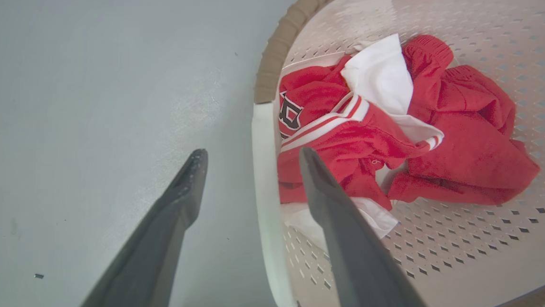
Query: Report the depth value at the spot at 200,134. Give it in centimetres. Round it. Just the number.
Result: 27
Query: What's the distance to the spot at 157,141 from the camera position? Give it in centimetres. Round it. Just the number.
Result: 27
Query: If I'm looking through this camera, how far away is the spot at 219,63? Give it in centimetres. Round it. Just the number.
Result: 26
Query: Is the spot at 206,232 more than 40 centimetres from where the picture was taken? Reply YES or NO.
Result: NO
